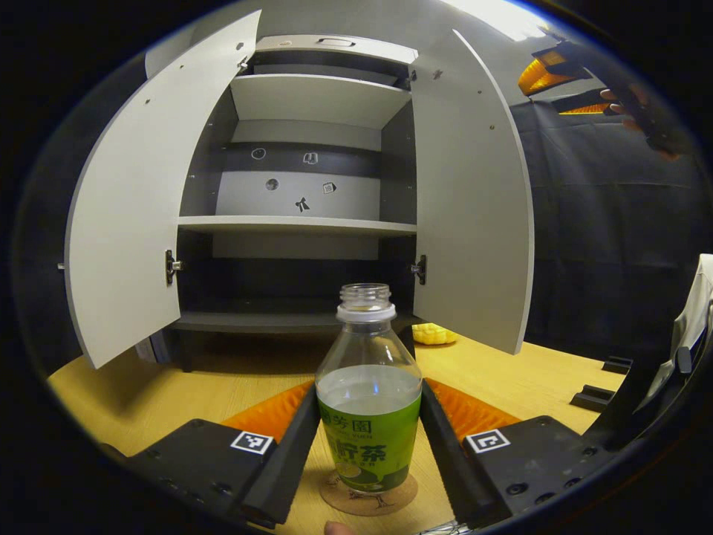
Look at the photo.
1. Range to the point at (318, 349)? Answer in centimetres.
Depth: 56.0cm.
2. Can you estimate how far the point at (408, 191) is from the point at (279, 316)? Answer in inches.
About 16.4in apart.
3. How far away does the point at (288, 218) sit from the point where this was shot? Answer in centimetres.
About 38.2cm from the camera.
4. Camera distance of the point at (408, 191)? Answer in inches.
I'd say 20.4in.
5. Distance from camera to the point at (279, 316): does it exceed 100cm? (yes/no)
No.
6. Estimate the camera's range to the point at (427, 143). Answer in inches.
Around 16.1in.
